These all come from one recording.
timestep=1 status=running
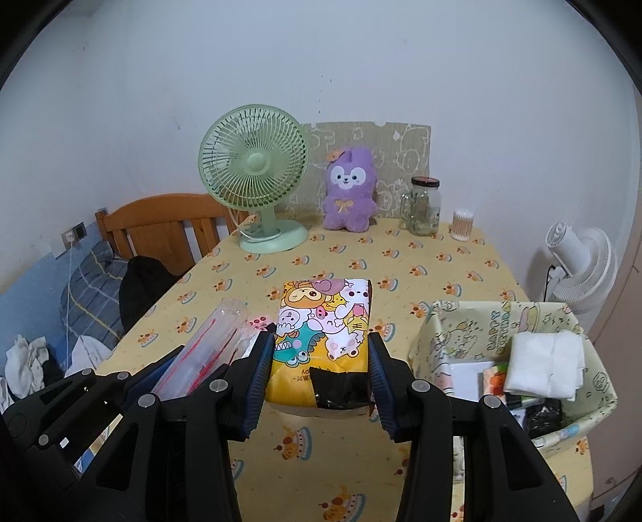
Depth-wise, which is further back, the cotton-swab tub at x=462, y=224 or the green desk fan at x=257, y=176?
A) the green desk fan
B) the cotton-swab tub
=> B
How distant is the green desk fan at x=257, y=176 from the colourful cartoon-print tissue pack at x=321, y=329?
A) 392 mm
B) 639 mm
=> A
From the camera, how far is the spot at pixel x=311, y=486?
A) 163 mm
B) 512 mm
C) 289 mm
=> A
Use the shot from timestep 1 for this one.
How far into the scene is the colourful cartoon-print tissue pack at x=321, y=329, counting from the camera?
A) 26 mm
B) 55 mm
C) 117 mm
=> C
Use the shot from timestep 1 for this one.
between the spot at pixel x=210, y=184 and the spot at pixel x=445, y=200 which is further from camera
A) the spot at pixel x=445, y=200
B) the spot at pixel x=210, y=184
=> A
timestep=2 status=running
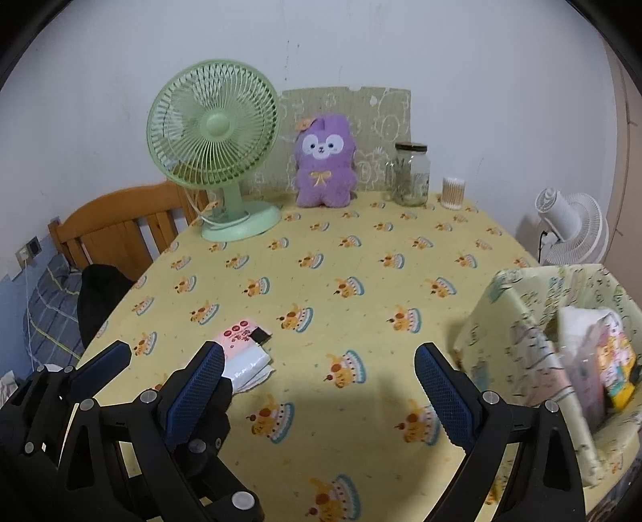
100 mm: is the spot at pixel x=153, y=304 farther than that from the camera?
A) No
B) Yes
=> B
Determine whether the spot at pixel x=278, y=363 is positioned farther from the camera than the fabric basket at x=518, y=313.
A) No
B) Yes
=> B
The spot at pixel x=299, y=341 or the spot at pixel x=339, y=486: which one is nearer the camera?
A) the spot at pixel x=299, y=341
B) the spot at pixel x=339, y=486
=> B
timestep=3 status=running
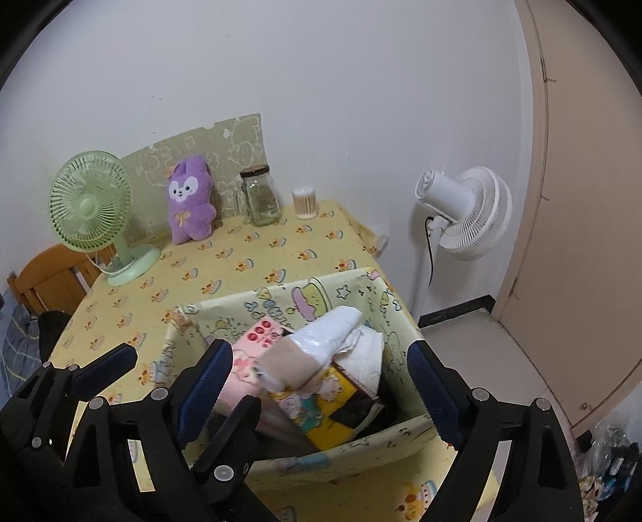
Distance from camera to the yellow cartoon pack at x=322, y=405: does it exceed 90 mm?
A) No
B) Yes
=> B
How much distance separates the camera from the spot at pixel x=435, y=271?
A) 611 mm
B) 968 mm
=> B
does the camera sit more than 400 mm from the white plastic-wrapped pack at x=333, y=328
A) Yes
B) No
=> B
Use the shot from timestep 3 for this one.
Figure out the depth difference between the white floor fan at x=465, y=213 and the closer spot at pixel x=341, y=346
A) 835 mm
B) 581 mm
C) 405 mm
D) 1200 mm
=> C
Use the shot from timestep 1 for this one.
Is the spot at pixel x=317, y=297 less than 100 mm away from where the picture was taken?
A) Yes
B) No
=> B
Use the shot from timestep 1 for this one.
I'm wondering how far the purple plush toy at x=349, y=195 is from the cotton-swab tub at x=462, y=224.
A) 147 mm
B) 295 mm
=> B
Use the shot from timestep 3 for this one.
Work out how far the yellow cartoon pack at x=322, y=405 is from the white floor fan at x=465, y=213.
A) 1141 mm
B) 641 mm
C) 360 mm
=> B
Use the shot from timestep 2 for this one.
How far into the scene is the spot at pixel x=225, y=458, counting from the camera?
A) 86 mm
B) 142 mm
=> B
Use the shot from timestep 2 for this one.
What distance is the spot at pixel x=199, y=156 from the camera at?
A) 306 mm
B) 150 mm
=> A
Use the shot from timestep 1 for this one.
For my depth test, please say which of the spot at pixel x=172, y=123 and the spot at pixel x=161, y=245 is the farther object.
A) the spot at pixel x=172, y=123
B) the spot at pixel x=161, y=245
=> B
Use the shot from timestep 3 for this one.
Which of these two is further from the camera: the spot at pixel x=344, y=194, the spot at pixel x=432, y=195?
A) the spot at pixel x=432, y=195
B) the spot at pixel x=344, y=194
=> B
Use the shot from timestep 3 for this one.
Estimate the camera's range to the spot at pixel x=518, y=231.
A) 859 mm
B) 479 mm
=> A
